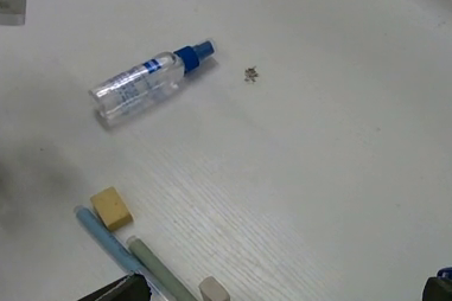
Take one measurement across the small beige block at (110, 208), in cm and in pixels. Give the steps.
Real size: about 3.5 cm
Edges: (100, 192), (122, 227)
Size in pixels = sqrt((122 - 100)^2 + (227 - 192)^2) = 41 px
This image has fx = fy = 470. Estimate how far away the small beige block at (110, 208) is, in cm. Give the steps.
Distance = focal length * real size / size in pixels = 470 * 3.5 / 41 = 40.1 cm
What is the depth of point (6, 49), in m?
0.476
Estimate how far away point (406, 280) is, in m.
0.381
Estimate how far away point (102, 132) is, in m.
0.434
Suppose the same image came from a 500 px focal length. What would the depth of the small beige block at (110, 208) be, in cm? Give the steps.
Distance = focal length * real size / size in pixels = 500 * 3.5 / 41 = 42.7 cm
